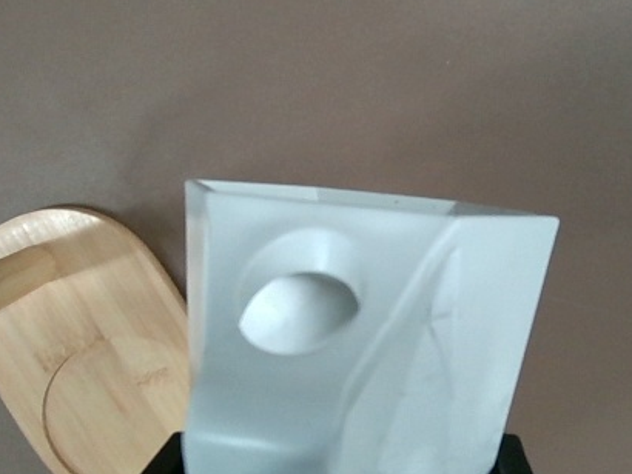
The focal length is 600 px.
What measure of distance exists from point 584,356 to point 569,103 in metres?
0.175

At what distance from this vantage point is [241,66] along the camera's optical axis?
37.1 cm

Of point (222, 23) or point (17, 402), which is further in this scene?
point (17, 402)

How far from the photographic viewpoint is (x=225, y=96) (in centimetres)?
37.5

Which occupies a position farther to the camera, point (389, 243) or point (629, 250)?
point (629, 250)

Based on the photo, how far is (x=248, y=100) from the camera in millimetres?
375

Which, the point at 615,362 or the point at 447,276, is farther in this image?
the point at 615,362

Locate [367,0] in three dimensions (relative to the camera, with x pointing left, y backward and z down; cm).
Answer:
(-3.2, -36.2, -14.3)

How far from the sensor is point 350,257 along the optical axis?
4.95 inches

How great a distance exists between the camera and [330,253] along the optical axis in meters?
0.126

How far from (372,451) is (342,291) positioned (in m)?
0.034

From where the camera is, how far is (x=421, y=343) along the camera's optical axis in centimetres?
12.6

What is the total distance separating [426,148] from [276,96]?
99mm

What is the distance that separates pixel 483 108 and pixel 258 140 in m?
0.143

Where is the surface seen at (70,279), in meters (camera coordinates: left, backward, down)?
(0.152, -0.388, 0.027)

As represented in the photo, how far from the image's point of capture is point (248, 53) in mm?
370

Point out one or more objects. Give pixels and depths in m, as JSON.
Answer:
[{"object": "cup", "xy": [344, 385], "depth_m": 0.113}]

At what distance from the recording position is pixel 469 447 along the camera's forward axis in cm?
13.9
